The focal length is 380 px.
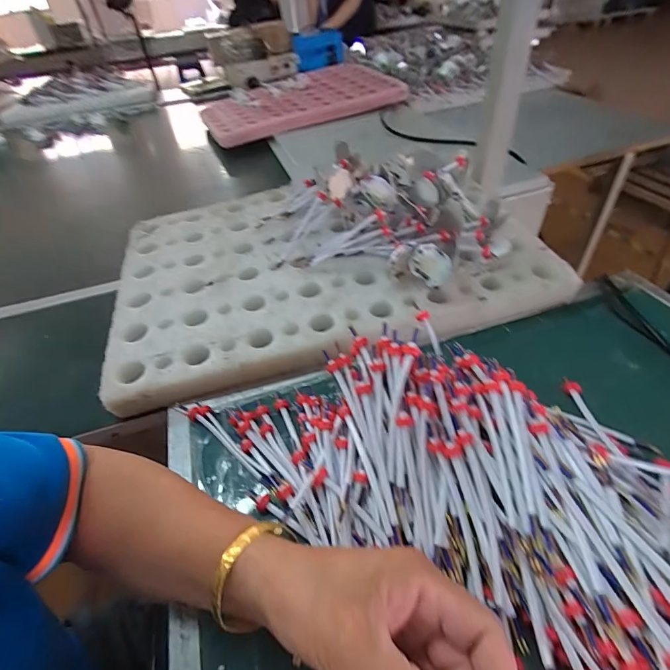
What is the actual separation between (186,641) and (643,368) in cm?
47.6

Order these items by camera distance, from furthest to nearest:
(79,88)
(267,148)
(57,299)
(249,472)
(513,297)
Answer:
1. (79,88)
2. (267,148)
3. (57,299)
4. (513,297)
5. (249,472)

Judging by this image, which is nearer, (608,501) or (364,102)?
(608,501)

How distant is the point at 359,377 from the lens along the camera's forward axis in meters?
0.32

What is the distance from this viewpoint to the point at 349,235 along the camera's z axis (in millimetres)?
483

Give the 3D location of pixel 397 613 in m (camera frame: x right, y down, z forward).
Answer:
(0.029, 0.128, 0.173)

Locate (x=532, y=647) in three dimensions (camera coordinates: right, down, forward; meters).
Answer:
(0.121, 0.192, 0.231)

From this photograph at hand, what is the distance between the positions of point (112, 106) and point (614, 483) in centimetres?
183.1

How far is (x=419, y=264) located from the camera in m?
0.43

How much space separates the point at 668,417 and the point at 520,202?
18.04 inches

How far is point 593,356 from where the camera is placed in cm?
40.3

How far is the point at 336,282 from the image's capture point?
46.9 cm

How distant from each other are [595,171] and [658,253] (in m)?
0.56

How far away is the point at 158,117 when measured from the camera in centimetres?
143.3

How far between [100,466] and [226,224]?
405 millimetres

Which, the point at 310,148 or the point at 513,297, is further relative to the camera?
the point at 310,148

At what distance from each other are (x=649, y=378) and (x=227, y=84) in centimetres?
165.9

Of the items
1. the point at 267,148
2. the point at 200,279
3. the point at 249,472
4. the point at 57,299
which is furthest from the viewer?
the point at 267,148

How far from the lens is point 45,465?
9.98 inches

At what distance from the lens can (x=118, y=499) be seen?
0.25 metres

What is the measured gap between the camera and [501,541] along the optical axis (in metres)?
0.25

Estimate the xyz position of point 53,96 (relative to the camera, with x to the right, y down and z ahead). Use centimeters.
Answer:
(-111.9, -95.0, 149.5)

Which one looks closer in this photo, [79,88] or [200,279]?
[200,279]
